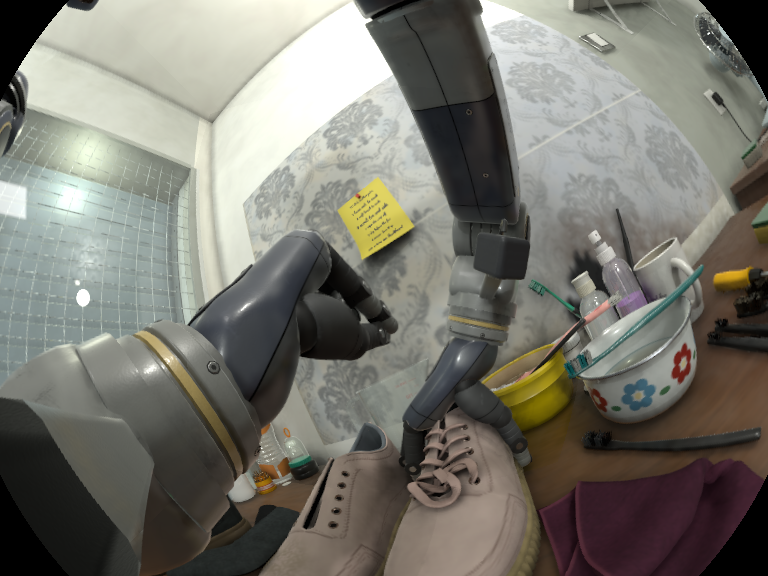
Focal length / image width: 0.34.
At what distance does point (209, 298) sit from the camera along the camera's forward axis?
2.172ft

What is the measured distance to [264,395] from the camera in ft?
0.223

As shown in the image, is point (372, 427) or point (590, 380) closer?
point (590, 380)

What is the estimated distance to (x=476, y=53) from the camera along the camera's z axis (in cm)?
8.4

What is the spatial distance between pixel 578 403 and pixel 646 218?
1.235ft

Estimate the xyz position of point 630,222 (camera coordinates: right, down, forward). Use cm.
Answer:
(45.0, -12.0, 30.5)

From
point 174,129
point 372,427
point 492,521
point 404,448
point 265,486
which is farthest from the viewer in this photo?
point 174,129

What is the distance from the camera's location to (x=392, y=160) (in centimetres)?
52.0

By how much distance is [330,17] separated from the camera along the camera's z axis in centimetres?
77.8

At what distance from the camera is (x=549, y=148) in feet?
1.245

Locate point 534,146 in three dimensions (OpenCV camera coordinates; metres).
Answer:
(0.296, -0.279, 0.393)

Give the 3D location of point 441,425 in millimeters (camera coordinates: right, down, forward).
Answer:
(51, 122, 202)

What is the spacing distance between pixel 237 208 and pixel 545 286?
90.6 centimetres

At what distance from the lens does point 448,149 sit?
0.145 meters

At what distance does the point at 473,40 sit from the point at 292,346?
15.9cm

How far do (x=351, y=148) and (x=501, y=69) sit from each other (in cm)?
44.3

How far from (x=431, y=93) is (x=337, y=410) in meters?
0.565

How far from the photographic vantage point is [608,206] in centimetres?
32.7

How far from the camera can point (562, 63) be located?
13.96 inches

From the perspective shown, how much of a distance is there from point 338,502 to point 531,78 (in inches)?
31.62

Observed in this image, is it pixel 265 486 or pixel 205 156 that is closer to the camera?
pixel 265 486

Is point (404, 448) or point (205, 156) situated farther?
point (205, 156)

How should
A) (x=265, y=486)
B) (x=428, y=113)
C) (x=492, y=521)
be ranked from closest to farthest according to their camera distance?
(x=492, y=521)
(x=428, y=113)
(x=265, y=486)
